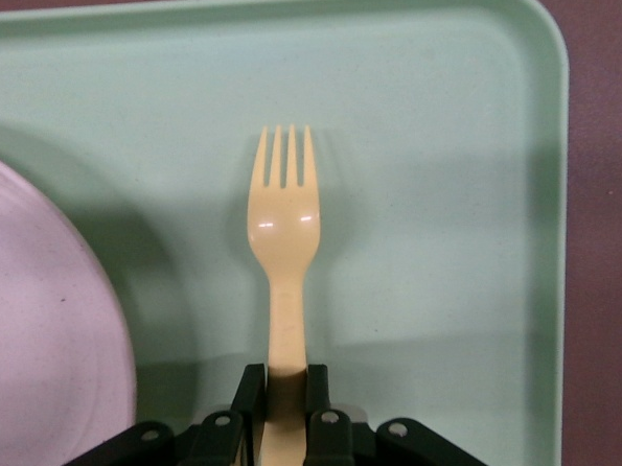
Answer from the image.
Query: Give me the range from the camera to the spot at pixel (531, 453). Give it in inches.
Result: Approximately 6.8 inches
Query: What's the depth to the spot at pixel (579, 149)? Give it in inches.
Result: Approximately 6.4 inches
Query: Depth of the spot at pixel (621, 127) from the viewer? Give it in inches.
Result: Approximately 6.4 inches
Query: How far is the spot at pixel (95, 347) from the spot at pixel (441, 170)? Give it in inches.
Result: Approximately 6.0 inches
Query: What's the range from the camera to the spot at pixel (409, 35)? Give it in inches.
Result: Approximately 6.1 inches
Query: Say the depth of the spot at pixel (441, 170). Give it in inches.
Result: Approximately 6.3 inches
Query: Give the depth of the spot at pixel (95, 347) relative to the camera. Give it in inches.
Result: Approximately 6.2 inches
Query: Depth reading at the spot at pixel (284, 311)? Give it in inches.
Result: Approximately 5.7 inches
